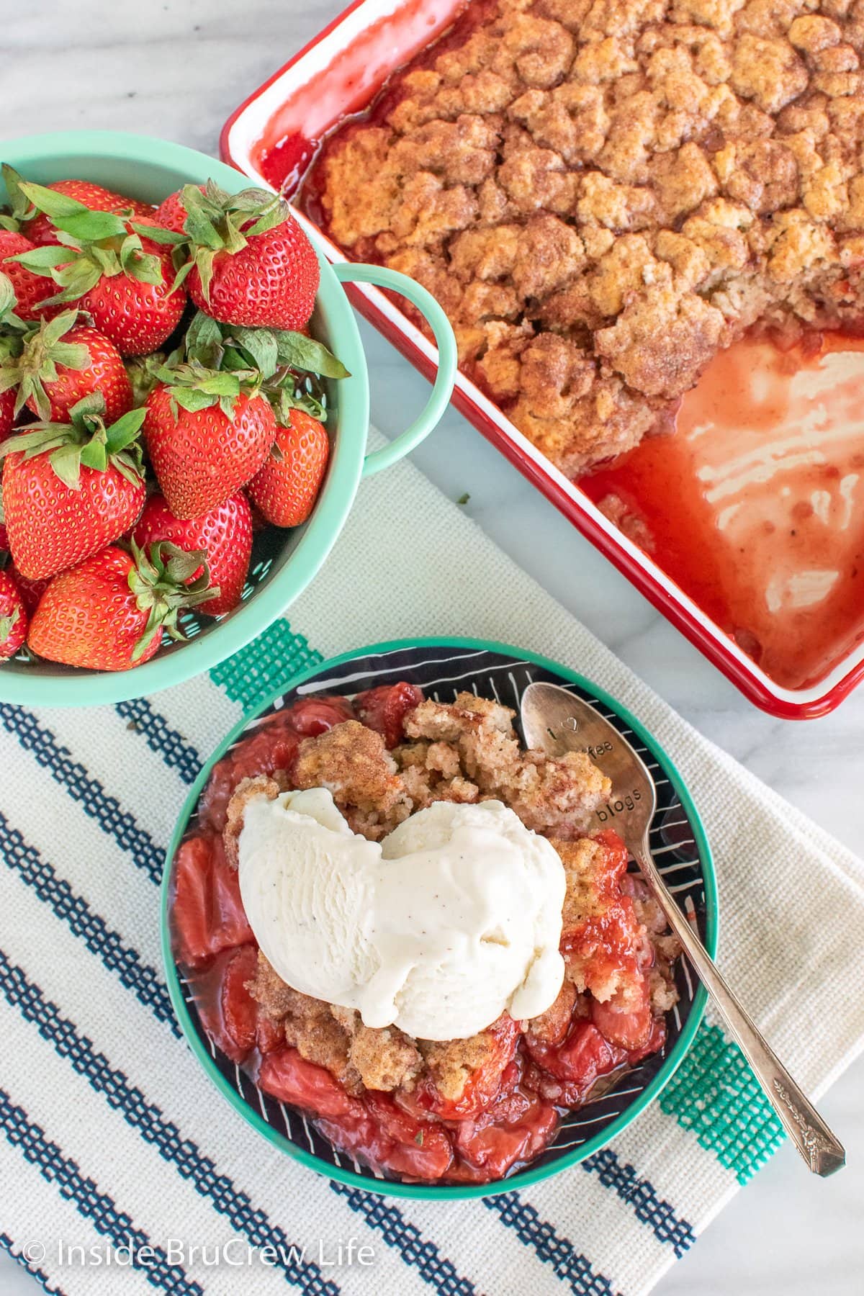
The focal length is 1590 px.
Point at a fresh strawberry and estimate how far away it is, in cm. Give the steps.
Pixel: (116, 607)
Edges: (29, 646), (205, 567)
Span in the image = √((205 − 29)² + (646 − 567)²) = 193 px
True span ≈ 4.6 cm
Depth = focal length × true span ÷ span in the image = 1590 × 4.6 ÷ 193 = 37.9 cm
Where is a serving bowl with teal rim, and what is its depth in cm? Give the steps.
Pixel: (666, 842)
Edges: (421, 1195), (510, 647)
Span in the image = √((510 − 421)² + (1195 − 647)²) = 555 px
True span ≈ 15.9 cm
Depth = focal length × true span ÷ span in the image = 1590 × 15.9 ÷ 555 = 45.6 cm
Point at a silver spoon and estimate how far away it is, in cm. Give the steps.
Pixel: (633, 823)
Edges: (548, 687), (831, 1173)
Span in the image = √((831 − 548)² + (1173 − 687)²) = 562 px
True span ≈ 16.3 cm
Depth = focal length × true span ÷ span in the image = 1590 × 16.3 ÷ 562 = 46.1 cm
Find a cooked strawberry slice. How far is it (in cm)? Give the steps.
Pixel: (206, 902)
Edges: (201, 836), (210, 957)
Span in the image = √((210 − 201)² + (957 − 836)²) = 121 px
True span ≈ 3.4 cm
Depth = focal length × true span ÷ span in the image = 1590 × 3.4 ÷ 121 = 44.7 cm
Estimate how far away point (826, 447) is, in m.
0.494
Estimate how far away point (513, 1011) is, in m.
0.432
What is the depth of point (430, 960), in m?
0.416
